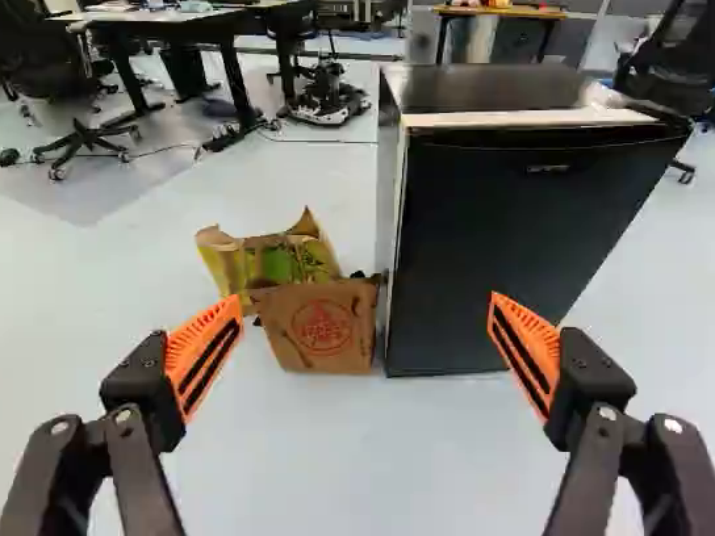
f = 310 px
Any idea how wide the brown box is? A rough figure will do. Write numbers in words.
Answer: Thirty-three centimetres.
What is the direct line distance between the fridge and the brown box? A rough figure will do. Write numbers in words.
Answer: Fifty-seven centimetres.
Say the depth of the brown box. A rough figure will do. Write numbers in words.
Answer: Ninety centimetres.
